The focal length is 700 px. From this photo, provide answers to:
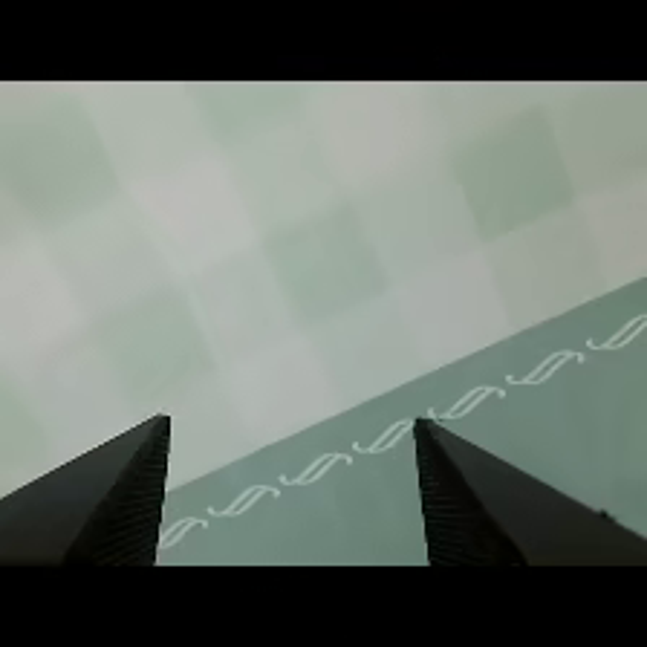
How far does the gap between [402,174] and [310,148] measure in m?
0.04

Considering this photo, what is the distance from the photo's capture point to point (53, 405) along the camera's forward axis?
299 millimetres

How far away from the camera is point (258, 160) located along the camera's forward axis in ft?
0.89

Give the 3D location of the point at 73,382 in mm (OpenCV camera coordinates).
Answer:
(-97, 21, 296)

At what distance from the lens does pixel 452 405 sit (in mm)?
297

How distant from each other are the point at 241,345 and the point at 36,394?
0.09m

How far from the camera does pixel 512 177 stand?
0.27m

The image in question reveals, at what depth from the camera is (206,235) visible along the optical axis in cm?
28.0

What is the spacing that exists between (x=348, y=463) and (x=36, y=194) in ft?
0.56

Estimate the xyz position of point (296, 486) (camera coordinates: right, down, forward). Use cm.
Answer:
(-0.2, 6.7, 30.6)

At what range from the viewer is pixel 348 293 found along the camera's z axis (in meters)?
0.29

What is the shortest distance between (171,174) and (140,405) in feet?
0.32

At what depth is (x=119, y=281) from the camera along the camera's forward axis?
0.28 metres

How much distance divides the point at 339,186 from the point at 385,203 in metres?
0.02

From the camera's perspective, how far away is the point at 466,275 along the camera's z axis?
0.28 m

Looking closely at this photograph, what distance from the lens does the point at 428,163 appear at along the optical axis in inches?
10.70

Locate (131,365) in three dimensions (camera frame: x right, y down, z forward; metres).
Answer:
(-0.072, 0.013, 0.294)

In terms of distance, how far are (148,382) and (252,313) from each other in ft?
0.18
